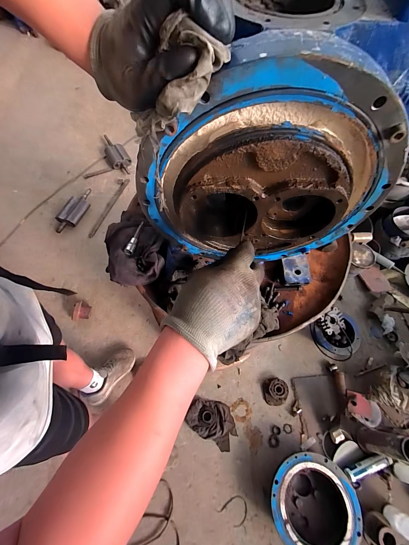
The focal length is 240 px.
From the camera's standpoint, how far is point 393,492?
1228mm

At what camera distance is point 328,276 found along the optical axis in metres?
0.581

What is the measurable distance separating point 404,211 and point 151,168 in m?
1.954

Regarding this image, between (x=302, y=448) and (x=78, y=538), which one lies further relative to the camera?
(x=302, y=448)

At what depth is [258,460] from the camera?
1193 millimetres

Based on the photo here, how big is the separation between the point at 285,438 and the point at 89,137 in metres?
2.745

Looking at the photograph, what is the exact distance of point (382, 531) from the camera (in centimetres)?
106.8

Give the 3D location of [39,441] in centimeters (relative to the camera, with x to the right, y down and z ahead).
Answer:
(-36.6, 37.4, 52.4)

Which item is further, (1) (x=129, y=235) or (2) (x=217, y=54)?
(1) (x=129, y=235)

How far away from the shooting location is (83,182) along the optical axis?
1930 mm

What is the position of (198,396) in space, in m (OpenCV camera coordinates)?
(-0.033, 0.678, 1.290)

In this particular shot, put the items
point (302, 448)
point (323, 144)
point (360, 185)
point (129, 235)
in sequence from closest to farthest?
point (323, 144) → point (360, 185) → point (129, 235) → point (302, 448)

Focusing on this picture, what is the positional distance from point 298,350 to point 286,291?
1039mm

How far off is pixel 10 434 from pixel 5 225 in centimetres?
179.0

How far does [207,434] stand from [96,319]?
35.50 inches

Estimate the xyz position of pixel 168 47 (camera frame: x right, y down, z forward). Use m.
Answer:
(-0.031, -0.192, 0.202)

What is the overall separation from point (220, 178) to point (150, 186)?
100 mm

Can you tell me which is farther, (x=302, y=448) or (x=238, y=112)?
(x=302, y=448)

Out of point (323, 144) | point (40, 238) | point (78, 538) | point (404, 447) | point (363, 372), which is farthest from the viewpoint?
point (40, 238)

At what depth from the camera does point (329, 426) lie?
49.96 inches

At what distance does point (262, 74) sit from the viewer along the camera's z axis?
0.691ft

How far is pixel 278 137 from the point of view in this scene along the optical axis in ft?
0.817

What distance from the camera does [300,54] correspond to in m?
0.199
